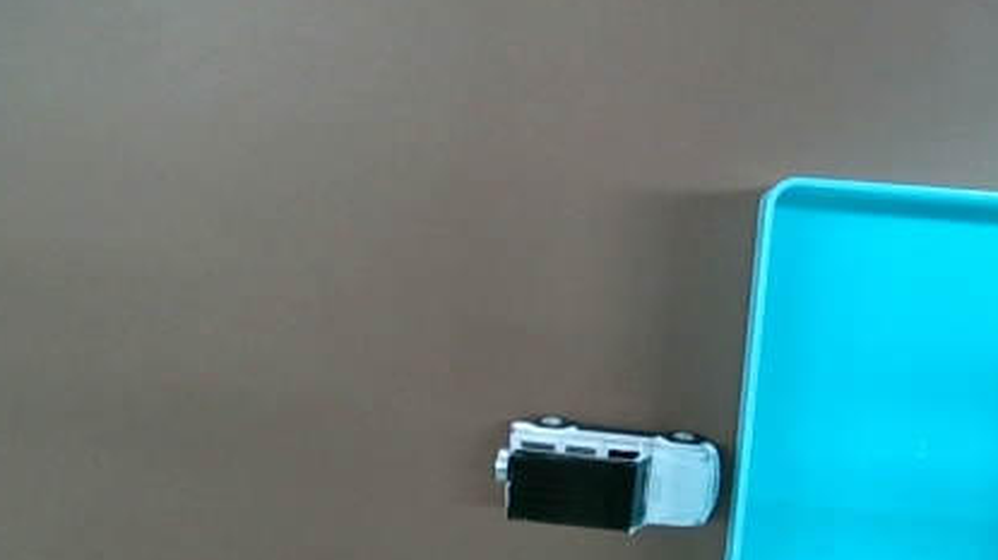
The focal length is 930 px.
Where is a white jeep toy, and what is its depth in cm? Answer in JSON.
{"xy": [609, 484], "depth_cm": 52.4}
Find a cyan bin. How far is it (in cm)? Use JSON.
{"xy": [989, 450], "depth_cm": 56.3}
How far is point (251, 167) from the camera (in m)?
0.55
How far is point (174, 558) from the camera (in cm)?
59.0
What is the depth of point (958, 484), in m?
0.57
